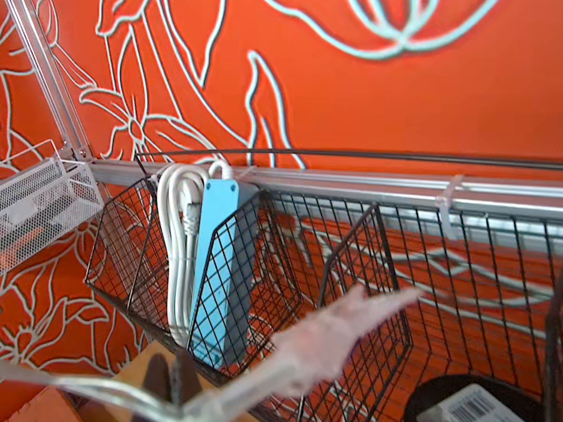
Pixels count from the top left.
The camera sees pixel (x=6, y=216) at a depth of 48.5 cm.
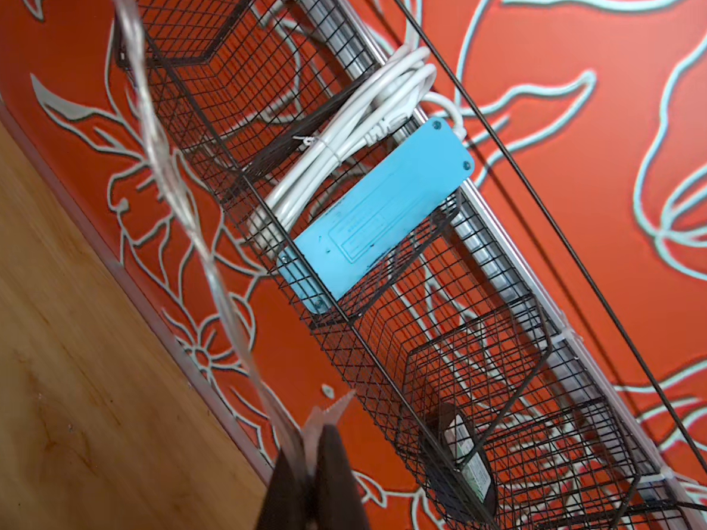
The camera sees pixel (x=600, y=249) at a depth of 37.4 cm.
